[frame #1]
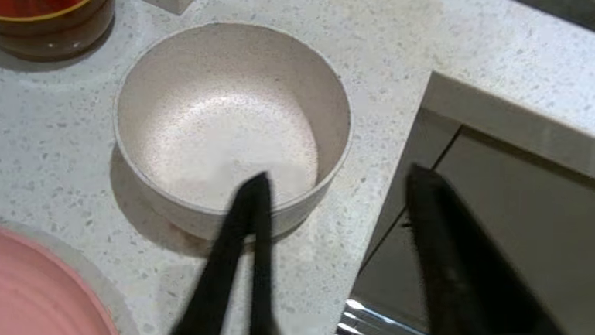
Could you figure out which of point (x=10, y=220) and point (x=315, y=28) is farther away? point (x=315, y=28)
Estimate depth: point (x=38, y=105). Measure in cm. 30.2
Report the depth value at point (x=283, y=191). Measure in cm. 27.9
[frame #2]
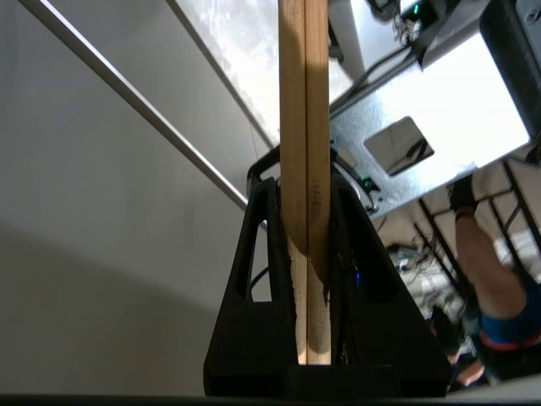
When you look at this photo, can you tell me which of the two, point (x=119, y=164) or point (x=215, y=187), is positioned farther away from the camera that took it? point (x=215, y=187)
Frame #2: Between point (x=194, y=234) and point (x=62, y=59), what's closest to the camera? point (x=62, y=59)
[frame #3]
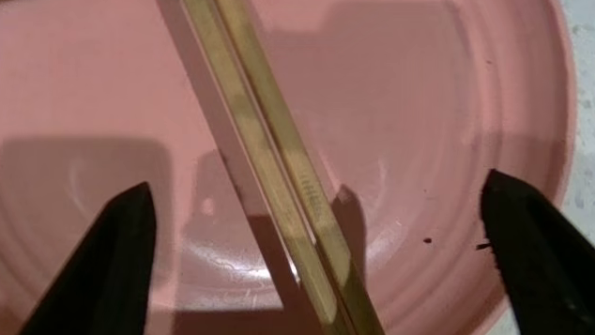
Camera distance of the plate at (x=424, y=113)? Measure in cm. 19.4
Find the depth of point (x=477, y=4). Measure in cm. 19.7
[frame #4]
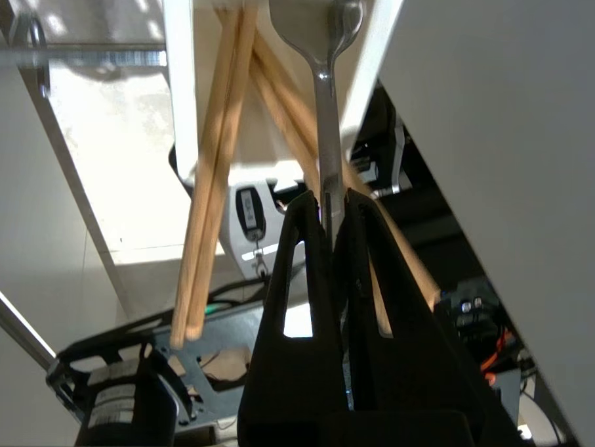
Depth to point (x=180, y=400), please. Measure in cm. 42.4
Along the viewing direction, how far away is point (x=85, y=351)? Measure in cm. 41.5
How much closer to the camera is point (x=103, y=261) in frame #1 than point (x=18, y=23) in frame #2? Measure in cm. 8.3
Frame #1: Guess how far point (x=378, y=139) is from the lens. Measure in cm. 31.5
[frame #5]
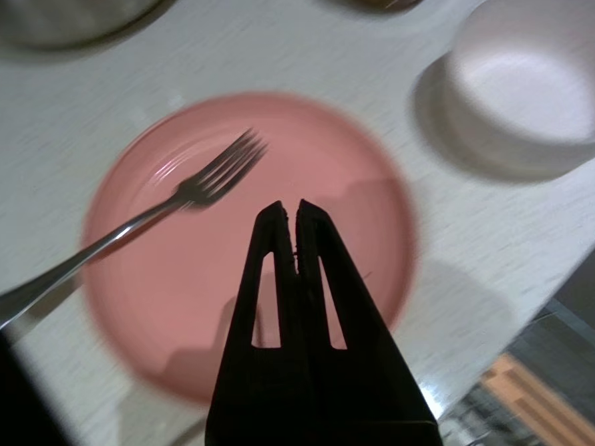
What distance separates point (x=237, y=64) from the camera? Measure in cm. 32.3
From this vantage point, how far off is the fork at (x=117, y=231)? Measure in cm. 25.8
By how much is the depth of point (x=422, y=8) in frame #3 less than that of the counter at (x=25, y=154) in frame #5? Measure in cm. 9.3
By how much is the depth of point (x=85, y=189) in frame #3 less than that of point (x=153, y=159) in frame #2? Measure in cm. 26.5
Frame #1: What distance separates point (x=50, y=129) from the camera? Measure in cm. 29.5
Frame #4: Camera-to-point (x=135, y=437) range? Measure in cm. 36.1
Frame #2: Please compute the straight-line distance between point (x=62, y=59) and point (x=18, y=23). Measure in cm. 4.4
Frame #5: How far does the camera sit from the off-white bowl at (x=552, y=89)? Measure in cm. 29.3
